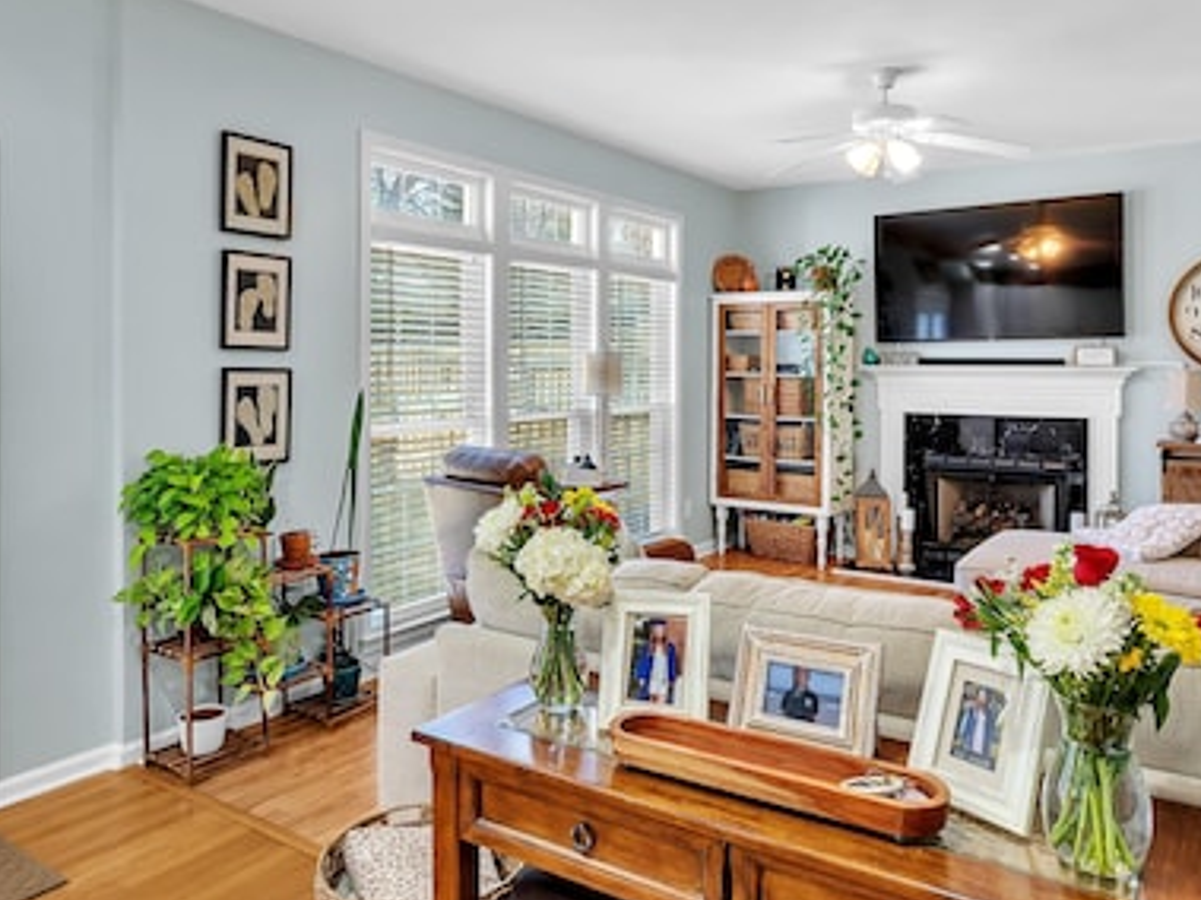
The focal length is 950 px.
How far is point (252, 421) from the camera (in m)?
3.725
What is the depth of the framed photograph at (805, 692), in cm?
151.5
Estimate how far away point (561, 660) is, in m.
1.745
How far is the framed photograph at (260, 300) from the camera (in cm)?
370.7
